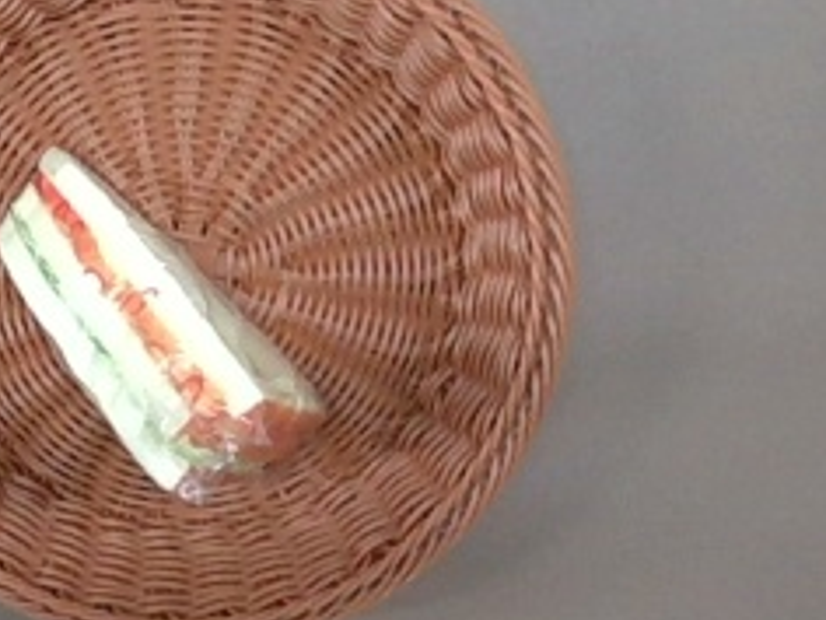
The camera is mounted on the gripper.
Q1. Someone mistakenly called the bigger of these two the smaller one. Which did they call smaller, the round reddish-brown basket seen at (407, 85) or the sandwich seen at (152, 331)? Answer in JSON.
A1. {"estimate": "the round reddish-brown basket"}

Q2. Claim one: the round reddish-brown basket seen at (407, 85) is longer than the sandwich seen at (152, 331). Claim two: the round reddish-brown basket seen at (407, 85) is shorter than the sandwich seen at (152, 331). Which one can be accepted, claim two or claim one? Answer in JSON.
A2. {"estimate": "claim one"}

